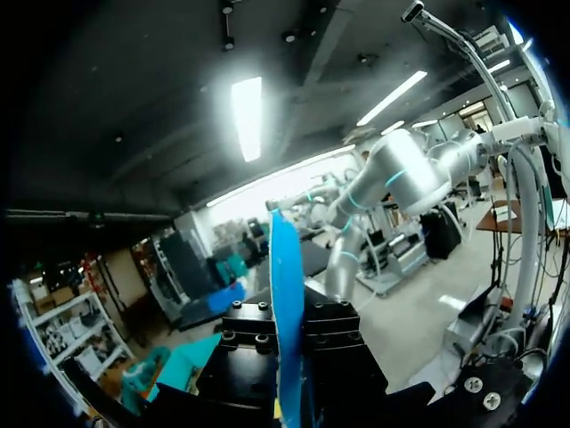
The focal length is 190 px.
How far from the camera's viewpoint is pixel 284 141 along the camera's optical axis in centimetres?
392.9

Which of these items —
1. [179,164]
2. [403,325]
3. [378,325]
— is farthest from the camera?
[179,164]

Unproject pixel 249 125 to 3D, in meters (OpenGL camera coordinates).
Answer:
(-0.453, 1.065, -1.916)

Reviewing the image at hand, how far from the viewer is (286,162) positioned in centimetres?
496.2

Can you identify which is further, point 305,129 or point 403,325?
point 305,129

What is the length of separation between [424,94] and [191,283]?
623.8 centimetres

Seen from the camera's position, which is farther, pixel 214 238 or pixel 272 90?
pixel 214 238

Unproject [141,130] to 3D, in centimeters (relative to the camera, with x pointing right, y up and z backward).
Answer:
(-220.7, 131.9, -191.0)

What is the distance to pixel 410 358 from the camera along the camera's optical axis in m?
0.81

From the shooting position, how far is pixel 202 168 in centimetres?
408.4

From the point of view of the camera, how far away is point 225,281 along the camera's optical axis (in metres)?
1.82

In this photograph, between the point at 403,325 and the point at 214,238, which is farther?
the point at 214,238

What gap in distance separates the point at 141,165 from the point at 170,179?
3.730 ft

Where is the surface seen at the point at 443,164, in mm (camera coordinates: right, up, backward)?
(341, 122, -301)

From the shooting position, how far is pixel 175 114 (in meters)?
2.05

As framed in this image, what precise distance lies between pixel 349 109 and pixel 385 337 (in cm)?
426.8

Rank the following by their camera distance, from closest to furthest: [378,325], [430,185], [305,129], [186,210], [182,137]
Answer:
[430,185] → [378,325] → [182,137] → [305,129] → [186,210]

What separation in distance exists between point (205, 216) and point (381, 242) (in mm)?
4514

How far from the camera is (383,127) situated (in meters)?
4.89

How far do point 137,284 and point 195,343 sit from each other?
3887mm

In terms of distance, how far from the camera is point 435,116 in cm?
392.7

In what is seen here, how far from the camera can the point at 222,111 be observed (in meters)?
2.45

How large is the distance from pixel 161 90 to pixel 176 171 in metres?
2.36
